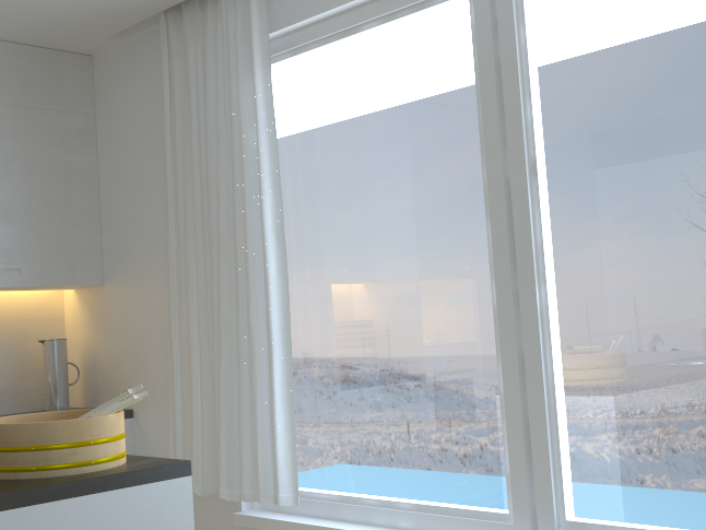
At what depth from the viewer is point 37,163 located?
4.49 m

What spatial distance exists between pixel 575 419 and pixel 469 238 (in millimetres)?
691

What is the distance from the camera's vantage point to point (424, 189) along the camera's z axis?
344 centimetres

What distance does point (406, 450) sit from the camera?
11.5ft

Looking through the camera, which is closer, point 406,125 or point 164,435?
point 406,125

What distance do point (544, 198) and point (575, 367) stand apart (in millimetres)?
540

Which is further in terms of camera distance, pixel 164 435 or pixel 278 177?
pixel 164 435

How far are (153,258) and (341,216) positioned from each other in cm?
112

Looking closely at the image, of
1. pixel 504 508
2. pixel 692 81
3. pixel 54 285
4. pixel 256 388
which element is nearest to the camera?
pixel 692 81

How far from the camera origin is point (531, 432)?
122 inches

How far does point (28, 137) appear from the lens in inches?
176

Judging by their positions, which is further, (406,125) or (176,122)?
(176,122)

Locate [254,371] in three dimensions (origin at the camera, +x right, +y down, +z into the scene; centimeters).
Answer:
(-39, 41, 376)

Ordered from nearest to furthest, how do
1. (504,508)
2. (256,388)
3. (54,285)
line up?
1. (504,508)
2. (256,388)
3. (54,285)

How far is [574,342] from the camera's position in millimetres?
3038

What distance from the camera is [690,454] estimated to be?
9.15ft

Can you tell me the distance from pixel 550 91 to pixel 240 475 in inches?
73.4

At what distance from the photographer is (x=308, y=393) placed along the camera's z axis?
3841 mm

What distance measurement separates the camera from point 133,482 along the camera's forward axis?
2.41 m

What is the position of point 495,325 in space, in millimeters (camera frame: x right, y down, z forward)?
(467, 198, 3218)

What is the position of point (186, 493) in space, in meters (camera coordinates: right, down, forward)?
(-0.44, 0.60, 2.52)

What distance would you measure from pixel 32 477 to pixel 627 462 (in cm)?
170

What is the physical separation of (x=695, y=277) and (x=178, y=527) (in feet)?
5.18
